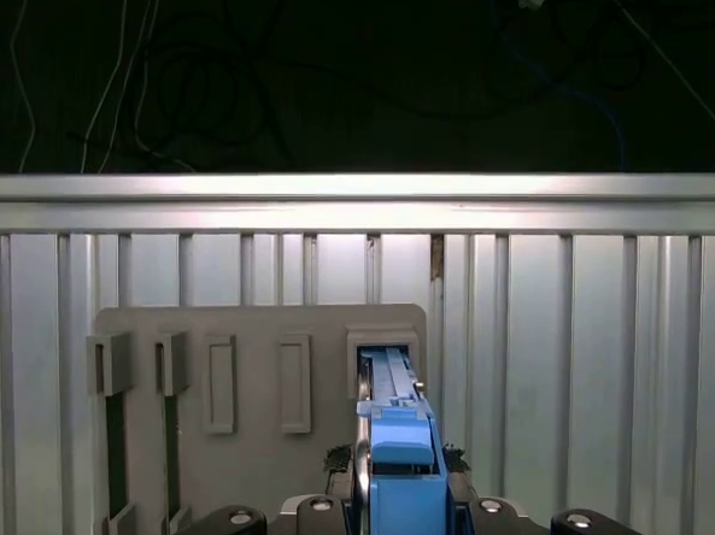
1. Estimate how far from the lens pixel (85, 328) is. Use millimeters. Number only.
303
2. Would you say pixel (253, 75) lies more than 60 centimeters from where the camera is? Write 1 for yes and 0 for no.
1
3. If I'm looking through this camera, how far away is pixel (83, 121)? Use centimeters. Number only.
117.4
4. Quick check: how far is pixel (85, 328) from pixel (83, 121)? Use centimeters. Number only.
108.2
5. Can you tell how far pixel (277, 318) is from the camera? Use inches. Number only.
11.4
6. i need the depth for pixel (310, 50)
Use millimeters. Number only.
1130
